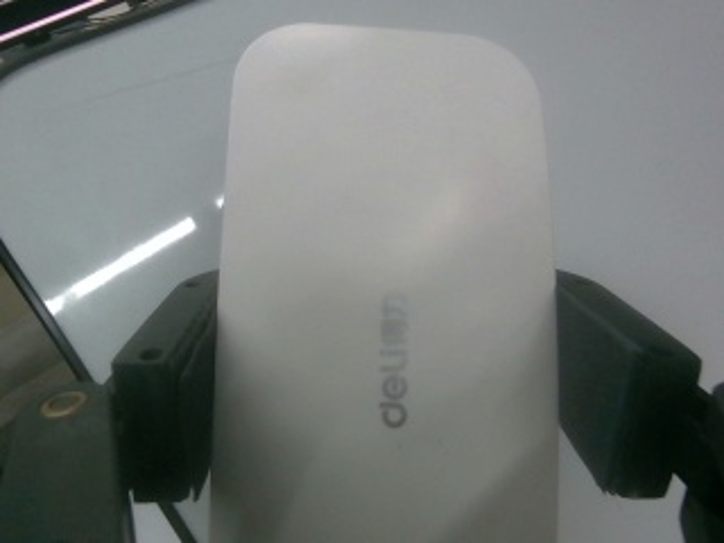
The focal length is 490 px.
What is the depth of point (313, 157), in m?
0.090
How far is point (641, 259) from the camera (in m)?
0.185
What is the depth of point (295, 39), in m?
0.094
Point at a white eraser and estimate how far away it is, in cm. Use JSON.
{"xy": [385, 403], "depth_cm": 8.5}
